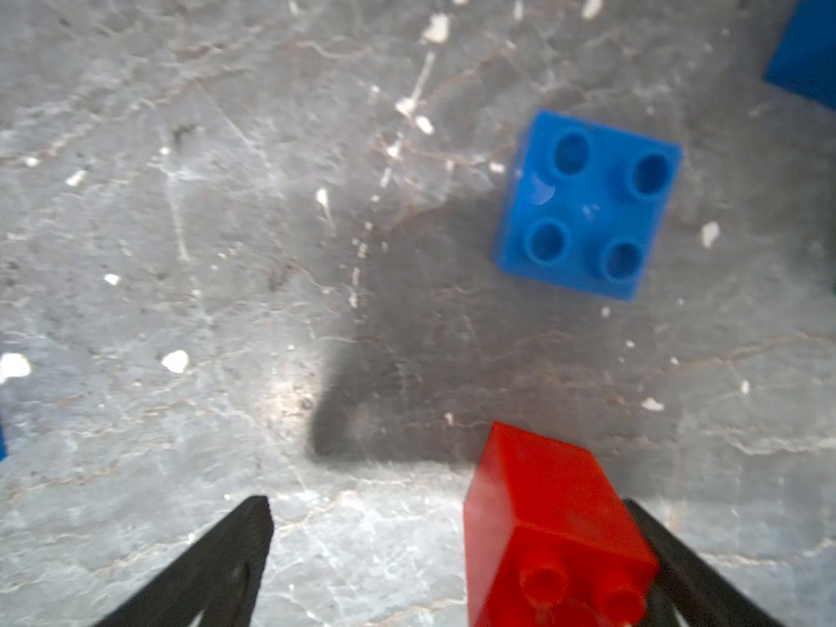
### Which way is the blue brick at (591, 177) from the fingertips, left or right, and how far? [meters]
0.030 meters right.

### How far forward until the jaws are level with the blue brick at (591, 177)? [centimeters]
1.5 centimeters from the fingertips.

